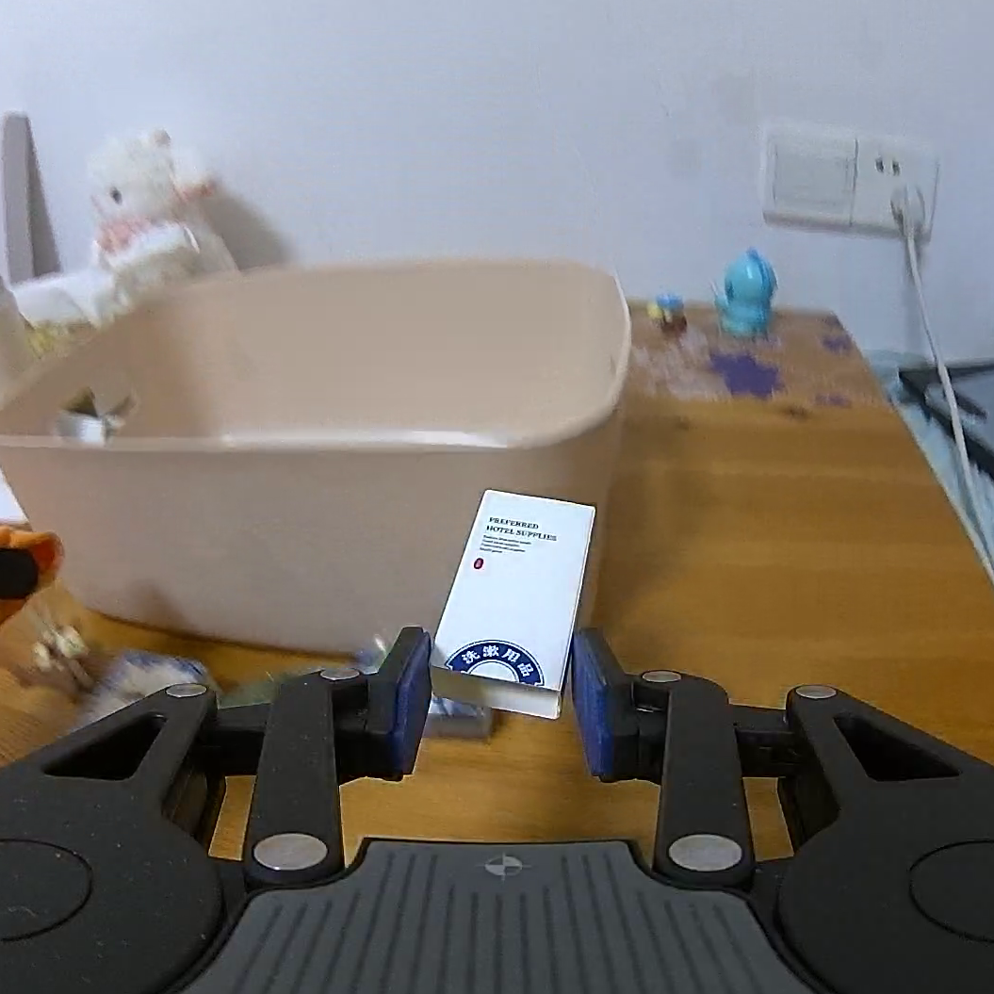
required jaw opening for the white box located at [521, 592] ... 1.1 inches.
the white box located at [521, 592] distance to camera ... 6.0 inches.
